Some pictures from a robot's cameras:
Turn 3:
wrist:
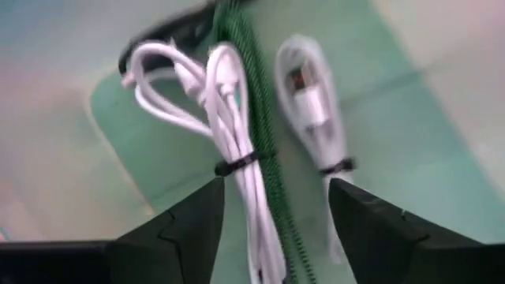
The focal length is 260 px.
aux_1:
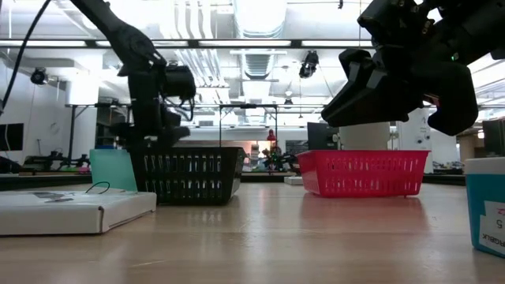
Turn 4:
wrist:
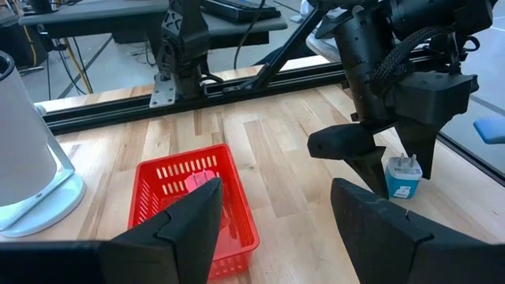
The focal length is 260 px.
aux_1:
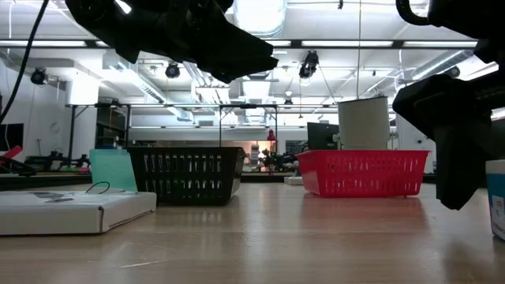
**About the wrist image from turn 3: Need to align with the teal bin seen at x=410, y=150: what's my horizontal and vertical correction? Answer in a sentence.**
Aiming the tool tip at the teal bin seen at x=410, y=150 without moving forward requires 2.7 inches to the right and 0.3 inches up.

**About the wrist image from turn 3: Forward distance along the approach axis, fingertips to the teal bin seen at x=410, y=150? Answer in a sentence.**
Along the tool axis, the teal bin seen at x=410, y=150 sits beyond the tool tip by 1.0 inches.

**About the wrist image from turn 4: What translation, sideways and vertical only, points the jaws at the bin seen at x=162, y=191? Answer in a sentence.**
In its own frame, the gripper should go toward the bin seen at x=162, y=191 by 5.0 inches to the left and 4.4 inches down.

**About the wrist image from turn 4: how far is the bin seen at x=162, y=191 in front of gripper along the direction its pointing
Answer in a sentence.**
Looking down the gripper's axis, the fingertips are behind the bin seen at x=162, y=191 by 7.3 inches.

